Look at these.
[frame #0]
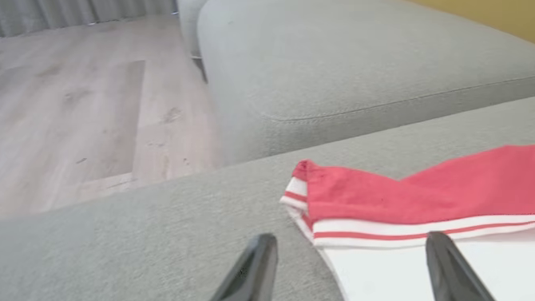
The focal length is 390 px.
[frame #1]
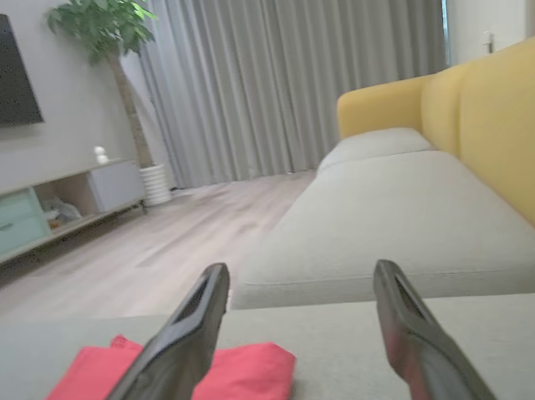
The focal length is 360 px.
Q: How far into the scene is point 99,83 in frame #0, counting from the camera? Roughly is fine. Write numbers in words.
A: one hundred ninety-two centimetres
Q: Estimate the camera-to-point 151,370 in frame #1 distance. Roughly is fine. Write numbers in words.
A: seven centimetres
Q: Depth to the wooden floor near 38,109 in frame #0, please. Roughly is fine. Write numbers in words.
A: one hundred seventy-four centimetres
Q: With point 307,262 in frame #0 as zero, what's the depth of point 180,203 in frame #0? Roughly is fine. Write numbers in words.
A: nine centimetres
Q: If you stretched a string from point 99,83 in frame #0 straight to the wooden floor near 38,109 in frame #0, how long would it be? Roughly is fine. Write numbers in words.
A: twenty-seven centimetres
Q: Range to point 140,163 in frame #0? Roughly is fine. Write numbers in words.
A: one hundred nineteen centimetres
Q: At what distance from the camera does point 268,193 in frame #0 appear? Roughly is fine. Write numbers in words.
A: twenty-eight centimetres
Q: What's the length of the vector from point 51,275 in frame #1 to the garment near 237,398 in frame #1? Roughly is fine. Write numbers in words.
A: two hundred twenty centimetres
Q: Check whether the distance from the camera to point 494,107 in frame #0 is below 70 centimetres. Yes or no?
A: yes
